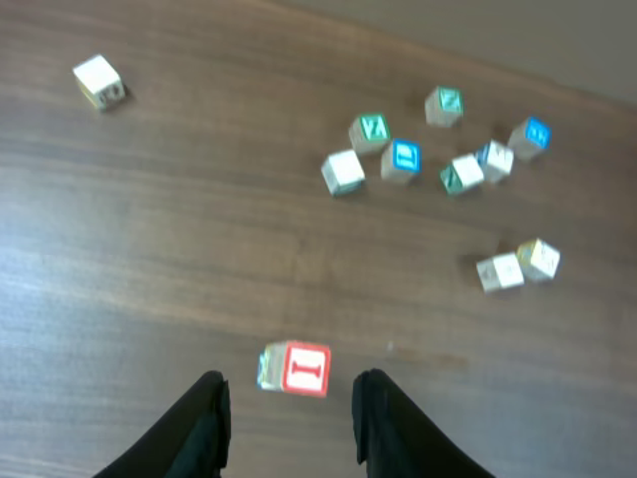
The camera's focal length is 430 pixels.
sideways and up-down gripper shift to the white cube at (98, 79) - left: 185mm, up: 32mm
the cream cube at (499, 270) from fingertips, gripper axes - right: 202mm, down: 144mm, forward: 304mm
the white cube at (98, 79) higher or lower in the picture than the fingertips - higher
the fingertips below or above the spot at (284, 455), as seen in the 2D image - above
